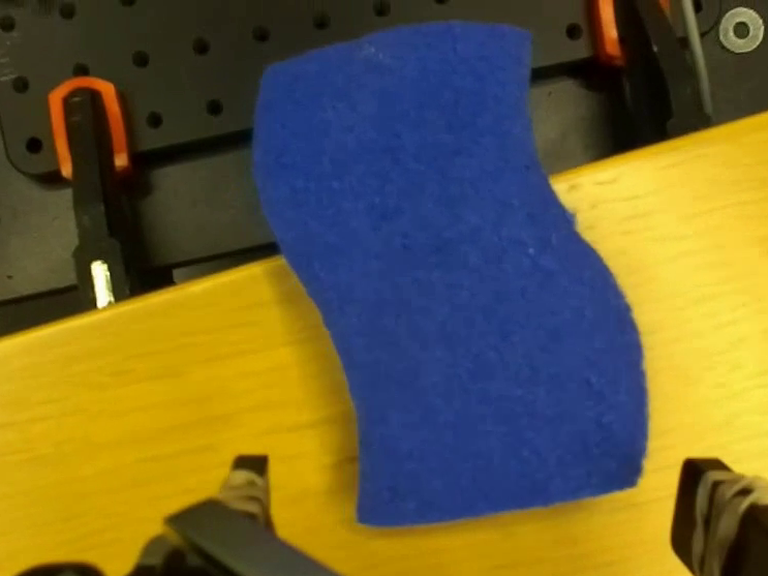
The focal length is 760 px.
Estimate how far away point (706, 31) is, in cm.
32.4
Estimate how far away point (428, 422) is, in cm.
16.8
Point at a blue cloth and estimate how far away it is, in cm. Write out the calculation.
Location: (450, 270)
Endpoints: (322, 315), (577, 236)
Size in the image = √((577 - 322)² + (315 - 236)²) = 267 px
Real size ≈ 5.9 cm
Distance = focal length × real size / size in the image = 760 × 5.9 / 267 = 16.8 cm
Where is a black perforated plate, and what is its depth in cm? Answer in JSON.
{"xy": [184, 53], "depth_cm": 31.7}
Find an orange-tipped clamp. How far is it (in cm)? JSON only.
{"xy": [101, 86], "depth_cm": 31.0}
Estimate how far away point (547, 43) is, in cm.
31.4
